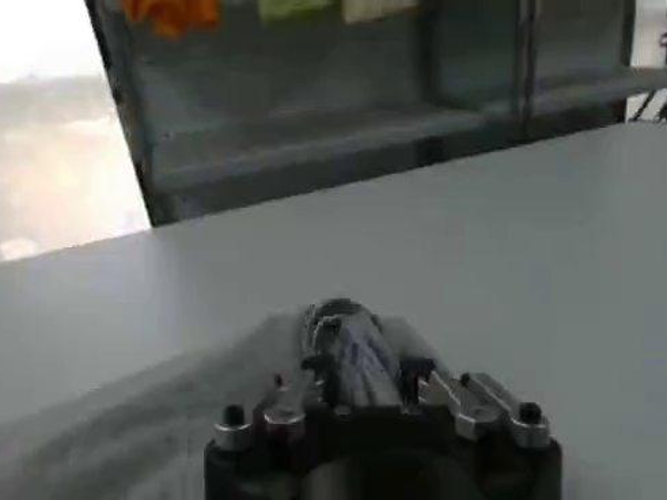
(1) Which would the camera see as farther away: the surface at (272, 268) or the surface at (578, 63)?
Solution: surface at (578, 63)
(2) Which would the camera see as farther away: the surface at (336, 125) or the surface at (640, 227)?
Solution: surface at (336, 125)
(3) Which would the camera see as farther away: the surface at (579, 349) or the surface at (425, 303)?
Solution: surface at (425, 303)
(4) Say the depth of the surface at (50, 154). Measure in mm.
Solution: 1449
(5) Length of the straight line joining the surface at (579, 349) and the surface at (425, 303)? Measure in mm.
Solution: 103
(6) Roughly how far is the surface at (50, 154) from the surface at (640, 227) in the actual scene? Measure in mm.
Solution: 1610
